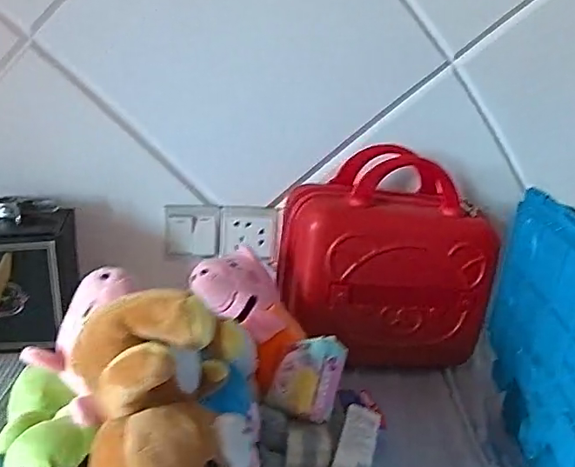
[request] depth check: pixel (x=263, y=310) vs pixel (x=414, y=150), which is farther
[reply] pixel (x=414, y=150)
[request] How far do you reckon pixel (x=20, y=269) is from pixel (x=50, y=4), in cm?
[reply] 36.5 centimetres
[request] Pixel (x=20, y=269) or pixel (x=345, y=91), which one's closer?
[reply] pixel (x=20, y=269)
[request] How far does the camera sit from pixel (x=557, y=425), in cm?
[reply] 44.4 centimetres
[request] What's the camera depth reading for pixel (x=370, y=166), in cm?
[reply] 68.3 centimetres
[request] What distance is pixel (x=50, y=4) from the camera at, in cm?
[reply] 62.8 centimetres
